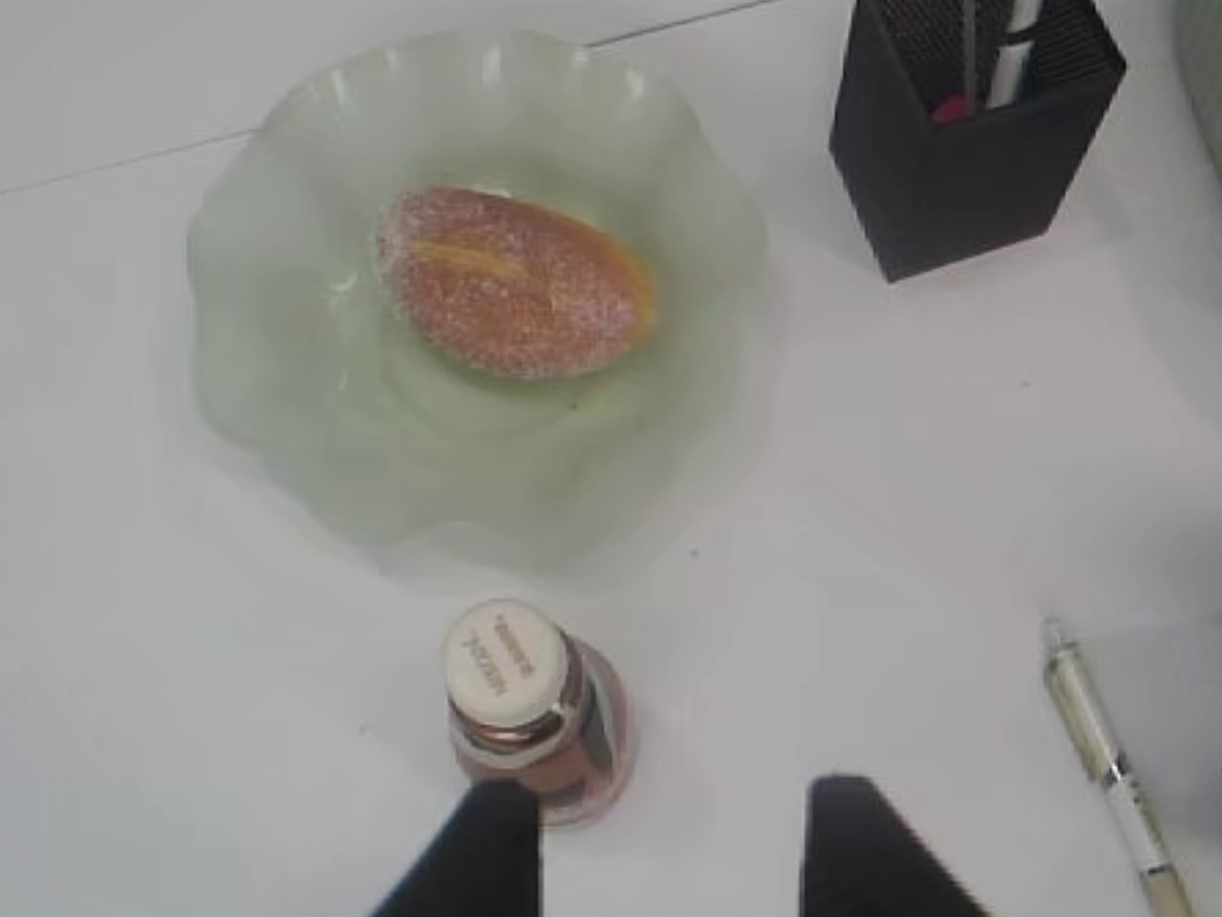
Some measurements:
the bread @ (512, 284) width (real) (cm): 6.5
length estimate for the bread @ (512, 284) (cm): 10.9
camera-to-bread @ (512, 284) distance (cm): 49.7
